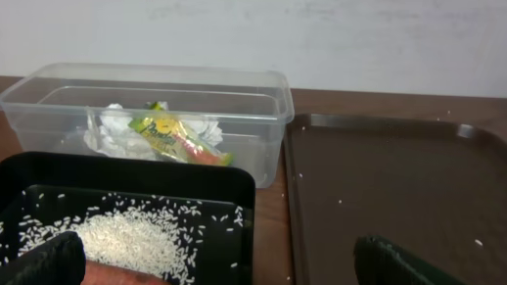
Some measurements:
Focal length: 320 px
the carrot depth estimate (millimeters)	247
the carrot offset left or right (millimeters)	left 85
